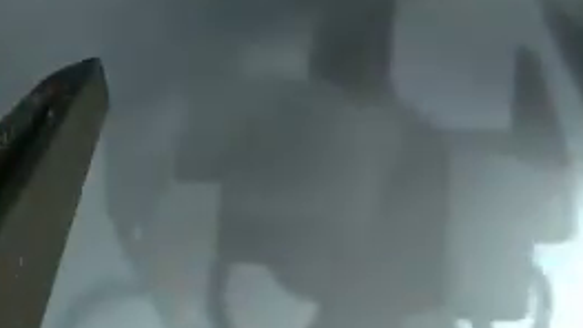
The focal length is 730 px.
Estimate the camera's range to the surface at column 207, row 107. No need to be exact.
I'd estimate 0.21m.

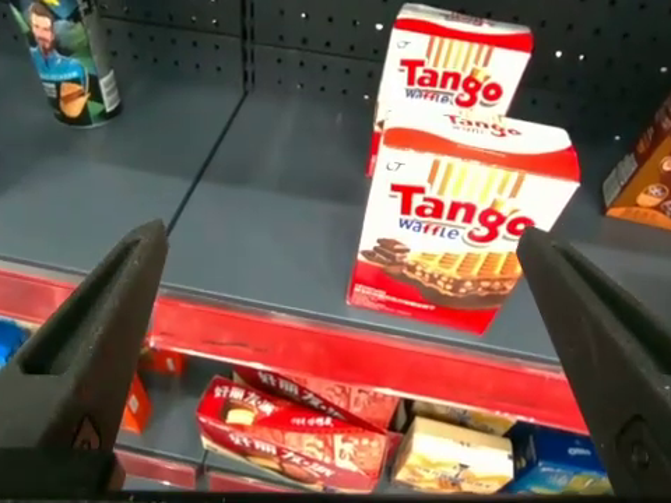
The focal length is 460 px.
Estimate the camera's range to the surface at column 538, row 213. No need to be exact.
I'd estimate 0.25m.

